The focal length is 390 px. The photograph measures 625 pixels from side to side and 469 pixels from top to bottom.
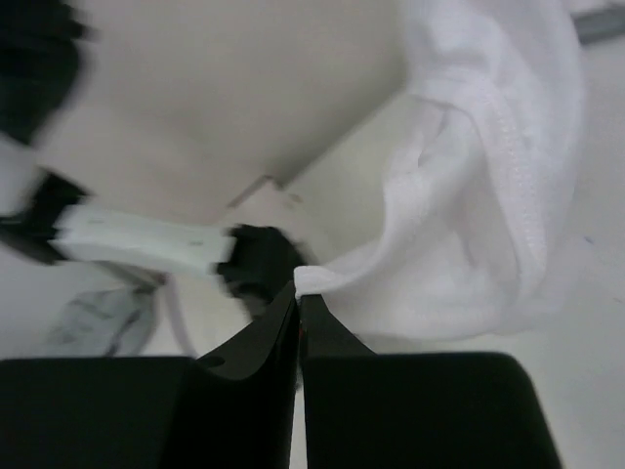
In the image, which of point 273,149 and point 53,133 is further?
point 273,149

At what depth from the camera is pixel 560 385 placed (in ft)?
1.049

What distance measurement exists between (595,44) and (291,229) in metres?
0.485

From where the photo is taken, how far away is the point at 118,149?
1.980ft

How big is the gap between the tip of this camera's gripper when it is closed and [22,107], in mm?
226

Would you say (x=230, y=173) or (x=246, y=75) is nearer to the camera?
(x=246, y=75)

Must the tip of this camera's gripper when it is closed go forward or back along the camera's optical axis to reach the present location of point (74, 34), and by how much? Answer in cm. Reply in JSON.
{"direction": "forward", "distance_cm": 9.8}

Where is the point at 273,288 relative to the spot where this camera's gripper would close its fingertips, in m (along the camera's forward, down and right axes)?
(0.260, 0.035, -0.038)

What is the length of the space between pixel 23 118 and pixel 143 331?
18.88 inches

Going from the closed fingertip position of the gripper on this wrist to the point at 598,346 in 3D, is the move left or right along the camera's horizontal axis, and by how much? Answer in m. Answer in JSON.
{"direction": "right", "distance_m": 0.245}

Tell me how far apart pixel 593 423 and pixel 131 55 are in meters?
0.668

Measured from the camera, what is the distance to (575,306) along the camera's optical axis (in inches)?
13.58

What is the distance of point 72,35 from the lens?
24.5cm

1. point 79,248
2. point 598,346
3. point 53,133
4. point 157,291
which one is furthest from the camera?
point 157,291

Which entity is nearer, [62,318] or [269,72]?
[269,72]

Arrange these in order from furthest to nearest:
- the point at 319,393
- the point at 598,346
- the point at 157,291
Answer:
the point at 157,291 > the point at 598,346 > the point at 319,393

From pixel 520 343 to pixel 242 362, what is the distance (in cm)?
35.3

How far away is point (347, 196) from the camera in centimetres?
59.4

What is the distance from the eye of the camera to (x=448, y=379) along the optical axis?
0.032m

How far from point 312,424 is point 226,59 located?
0.644m

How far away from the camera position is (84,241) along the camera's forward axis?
0.389 metres

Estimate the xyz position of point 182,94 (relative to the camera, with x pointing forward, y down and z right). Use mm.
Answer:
(594, -223, -205)

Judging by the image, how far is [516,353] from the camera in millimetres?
351

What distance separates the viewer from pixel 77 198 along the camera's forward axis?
0.414 metres

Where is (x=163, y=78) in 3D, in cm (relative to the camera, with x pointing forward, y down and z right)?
(57.1, -23.8, -22.5)

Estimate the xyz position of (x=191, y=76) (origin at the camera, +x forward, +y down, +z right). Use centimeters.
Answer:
(58.4, -24.7, -18.7)

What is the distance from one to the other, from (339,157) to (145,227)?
35.4cm
